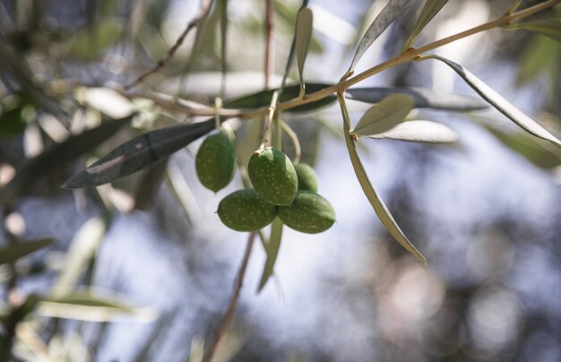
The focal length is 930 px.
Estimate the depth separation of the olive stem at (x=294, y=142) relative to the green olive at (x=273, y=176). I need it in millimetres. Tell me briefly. Something like 61 millimeters.
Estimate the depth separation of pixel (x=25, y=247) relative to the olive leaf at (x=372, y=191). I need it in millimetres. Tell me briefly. Something like 104 millimeters.
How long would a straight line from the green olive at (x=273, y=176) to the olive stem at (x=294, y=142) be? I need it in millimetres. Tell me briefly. Around 63 millimeters, point to point.
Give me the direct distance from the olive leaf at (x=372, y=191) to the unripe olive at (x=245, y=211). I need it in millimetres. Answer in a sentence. It's about 45 millimeters.
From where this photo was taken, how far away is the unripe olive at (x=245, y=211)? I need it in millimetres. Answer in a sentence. The camera is 303 millimeters from the unripe olive at (x=245, y=211).
